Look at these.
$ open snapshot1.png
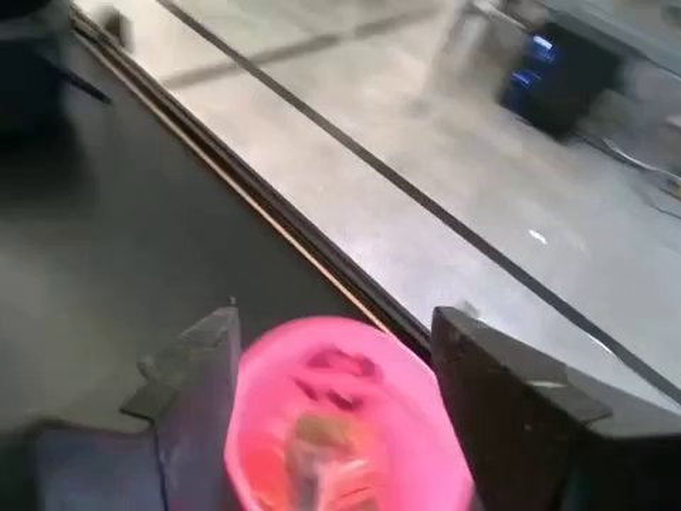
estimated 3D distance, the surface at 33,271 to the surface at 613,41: 109 inches
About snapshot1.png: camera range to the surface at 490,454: 3 inches
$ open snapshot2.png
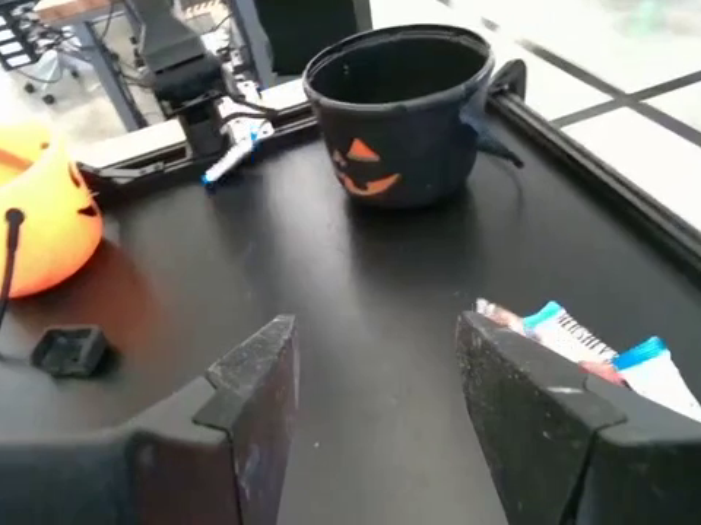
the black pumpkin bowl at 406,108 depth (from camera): 15 inches
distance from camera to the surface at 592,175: 19 inches
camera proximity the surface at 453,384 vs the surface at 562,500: the surface at 562,500
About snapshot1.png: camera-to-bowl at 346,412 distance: 14 inches
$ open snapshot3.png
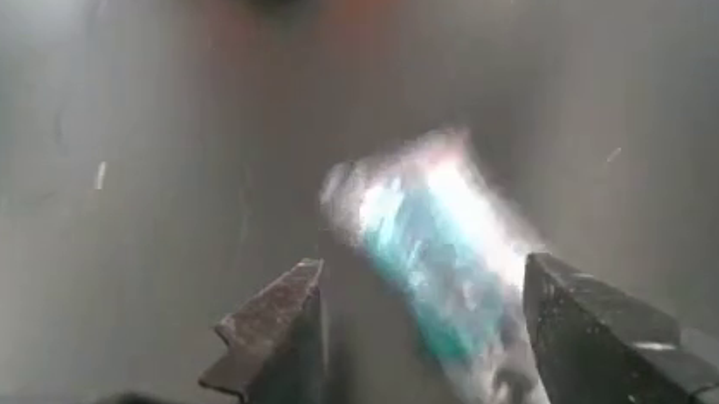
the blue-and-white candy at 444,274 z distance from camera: 5 inches
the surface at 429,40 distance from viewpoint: 7 inches
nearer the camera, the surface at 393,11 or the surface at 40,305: the surface at 40,305
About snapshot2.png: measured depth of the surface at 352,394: 14 inches
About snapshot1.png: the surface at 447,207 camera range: 78 inches
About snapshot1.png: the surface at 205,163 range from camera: 22 inches
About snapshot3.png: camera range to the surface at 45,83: 7 inches
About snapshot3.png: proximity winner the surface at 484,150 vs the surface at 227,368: the surface at 227,368
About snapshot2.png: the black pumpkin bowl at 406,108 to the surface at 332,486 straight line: 11 inches
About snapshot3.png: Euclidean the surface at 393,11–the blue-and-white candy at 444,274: 4 inches
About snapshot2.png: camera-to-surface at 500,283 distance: 16 inches
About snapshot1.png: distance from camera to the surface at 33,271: 16 inches
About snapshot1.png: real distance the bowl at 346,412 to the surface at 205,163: 14 inches
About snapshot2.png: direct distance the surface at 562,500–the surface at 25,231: 19 inches
